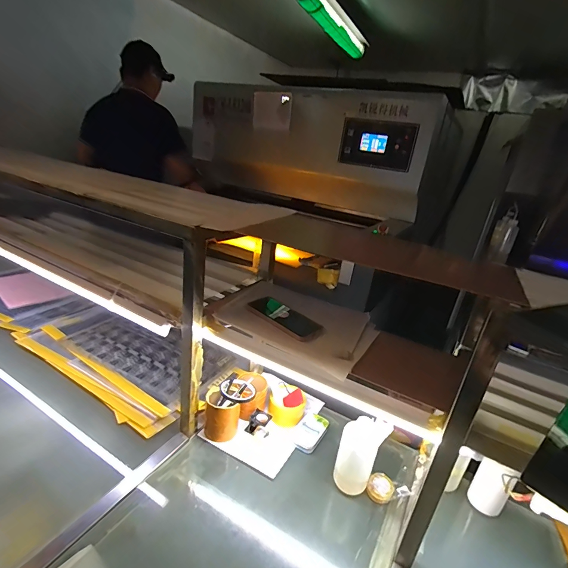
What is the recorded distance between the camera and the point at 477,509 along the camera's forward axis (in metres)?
0.75

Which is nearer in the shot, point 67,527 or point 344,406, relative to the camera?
point 67,527

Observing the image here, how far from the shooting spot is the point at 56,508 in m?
0.67

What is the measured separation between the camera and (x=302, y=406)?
2.966 feet

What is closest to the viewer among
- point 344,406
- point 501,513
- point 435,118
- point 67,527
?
point 67,527

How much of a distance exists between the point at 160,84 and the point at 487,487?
7.382 feet

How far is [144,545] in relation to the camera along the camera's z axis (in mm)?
613

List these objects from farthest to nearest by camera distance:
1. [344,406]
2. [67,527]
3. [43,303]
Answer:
[43,303]
[344,406]
[67,527]

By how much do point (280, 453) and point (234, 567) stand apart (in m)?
0.25

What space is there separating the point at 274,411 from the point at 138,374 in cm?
42.6

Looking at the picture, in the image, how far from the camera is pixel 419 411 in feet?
1.87

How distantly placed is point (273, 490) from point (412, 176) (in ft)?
6.94

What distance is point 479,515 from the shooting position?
29.73 inches

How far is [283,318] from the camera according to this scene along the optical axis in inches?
28.66

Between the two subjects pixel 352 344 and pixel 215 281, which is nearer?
pixel 352 344

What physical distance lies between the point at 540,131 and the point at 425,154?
69.2 cm

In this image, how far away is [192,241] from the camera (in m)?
0.64

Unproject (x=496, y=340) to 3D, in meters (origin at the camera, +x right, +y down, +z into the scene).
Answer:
(0.275, 0.073, 0.445)

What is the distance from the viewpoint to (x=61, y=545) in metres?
0.58

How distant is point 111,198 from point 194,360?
0.50 meters

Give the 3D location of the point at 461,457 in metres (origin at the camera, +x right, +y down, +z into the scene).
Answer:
(0.386, 0.379, 0.747)

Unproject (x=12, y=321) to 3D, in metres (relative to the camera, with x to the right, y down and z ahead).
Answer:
(-1.000, 0.137, 1.261)

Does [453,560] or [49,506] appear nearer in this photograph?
[49,506]
